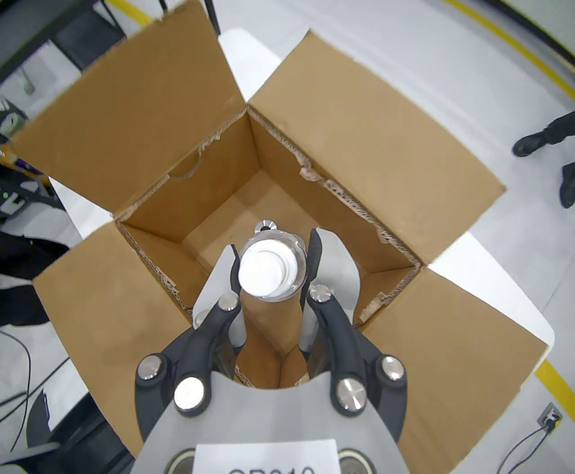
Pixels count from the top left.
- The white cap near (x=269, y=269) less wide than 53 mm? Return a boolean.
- True
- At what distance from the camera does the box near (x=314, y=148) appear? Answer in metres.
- 0.27 m or so.
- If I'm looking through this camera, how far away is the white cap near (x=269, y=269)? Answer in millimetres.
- I'd estimate 91 mm.
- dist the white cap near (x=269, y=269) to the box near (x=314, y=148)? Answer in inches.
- That's roughly 9 in.
